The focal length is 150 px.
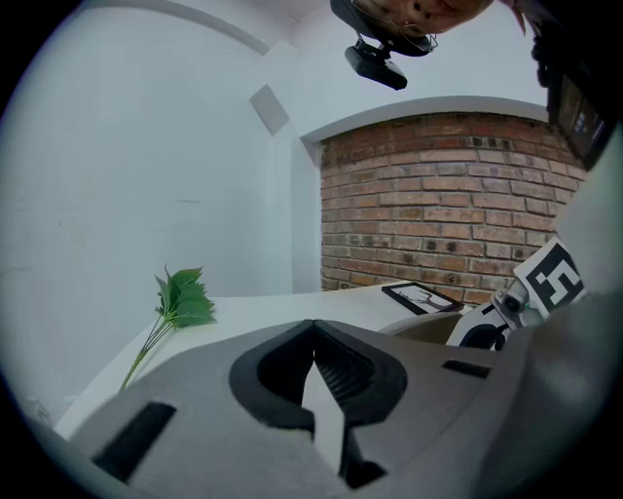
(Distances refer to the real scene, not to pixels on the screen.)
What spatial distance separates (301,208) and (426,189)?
1.770 ft

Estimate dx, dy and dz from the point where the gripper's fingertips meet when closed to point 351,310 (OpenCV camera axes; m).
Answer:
(0.092, 0.102, 0.232)

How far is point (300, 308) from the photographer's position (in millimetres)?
361

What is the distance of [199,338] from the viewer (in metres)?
0.216

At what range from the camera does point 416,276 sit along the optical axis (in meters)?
0.510

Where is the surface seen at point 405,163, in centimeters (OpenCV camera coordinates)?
(38.5, -34.8, 49.2)

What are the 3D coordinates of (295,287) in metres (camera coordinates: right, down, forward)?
(-0.076, 0.186, 0.681)

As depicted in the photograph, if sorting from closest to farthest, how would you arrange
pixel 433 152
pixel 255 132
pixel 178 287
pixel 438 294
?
pixel 178 287
pixel 438 294
pixel 433 152
pixel 255 132

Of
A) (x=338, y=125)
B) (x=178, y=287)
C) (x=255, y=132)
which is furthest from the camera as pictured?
(x=255, y=132)

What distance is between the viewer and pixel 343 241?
2.310 ft

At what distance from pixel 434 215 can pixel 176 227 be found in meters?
0.934

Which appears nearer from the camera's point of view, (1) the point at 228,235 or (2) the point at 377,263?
(1) the point at 228,235

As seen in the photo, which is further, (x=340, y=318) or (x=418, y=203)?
(x=418, y=203)

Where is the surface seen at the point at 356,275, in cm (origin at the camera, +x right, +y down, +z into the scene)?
(21.4, 13.0, 67.2)

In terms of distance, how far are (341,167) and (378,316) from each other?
0.672 metres

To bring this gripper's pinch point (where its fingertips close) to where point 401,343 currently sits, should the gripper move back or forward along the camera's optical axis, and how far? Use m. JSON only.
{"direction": "back", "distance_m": 0.050}

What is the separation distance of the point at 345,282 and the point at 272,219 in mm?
471

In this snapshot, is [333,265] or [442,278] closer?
[442,278]

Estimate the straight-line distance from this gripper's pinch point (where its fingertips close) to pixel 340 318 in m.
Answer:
0.236

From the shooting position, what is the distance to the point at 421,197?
473 millimetres

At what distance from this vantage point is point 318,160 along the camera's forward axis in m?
0.731

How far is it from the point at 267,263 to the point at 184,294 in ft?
1.562

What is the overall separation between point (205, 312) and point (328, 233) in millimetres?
623

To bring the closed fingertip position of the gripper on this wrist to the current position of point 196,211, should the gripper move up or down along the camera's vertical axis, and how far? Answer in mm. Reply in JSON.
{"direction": "up", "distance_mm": 185}

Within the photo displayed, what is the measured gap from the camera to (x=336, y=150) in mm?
676

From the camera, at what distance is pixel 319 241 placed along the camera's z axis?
0.787m

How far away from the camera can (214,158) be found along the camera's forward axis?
1.551 feet
